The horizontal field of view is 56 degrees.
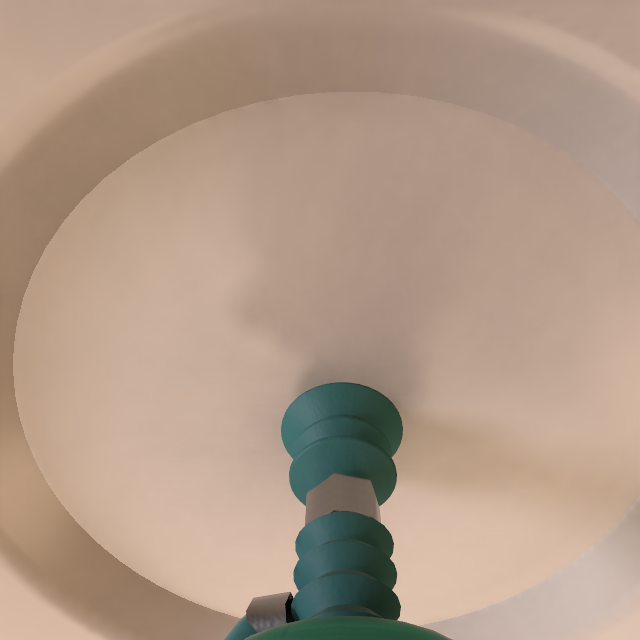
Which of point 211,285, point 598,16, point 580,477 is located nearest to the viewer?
point 598,16

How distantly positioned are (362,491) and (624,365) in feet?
0.183

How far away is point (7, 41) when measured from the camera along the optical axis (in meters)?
0.077

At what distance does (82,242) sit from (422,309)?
0.199ft

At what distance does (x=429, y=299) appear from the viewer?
0.107 metres

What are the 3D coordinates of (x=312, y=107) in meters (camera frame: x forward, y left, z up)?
(0.090, 0.001, 0.032)

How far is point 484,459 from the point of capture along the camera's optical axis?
12.5 cm

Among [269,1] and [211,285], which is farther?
[211,285]

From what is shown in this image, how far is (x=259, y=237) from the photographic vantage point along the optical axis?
0.101 metres

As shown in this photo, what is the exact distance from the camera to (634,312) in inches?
4.23

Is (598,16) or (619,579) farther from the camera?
(619,579)

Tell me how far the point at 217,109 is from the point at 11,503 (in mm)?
94

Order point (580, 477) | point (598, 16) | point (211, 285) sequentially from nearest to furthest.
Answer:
point (598, 16), point (211, 285), point (580, 477)

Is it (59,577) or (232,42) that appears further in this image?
(59,577)

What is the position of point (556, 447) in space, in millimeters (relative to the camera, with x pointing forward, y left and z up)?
(123, -49, -26)

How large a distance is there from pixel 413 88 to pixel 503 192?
23 mm

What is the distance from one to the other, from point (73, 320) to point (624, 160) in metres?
0.097

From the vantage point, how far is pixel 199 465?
0.418 feet

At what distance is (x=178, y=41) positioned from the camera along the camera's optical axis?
0.078 m

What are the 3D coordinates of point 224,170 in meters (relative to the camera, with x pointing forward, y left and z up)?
(0.096, 0.015, 0.024)

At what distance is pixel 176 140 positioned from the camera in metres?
0.093

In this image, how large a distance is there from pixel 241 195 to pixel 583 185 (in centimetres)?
5.5

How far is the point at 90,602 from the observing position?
13.9cm
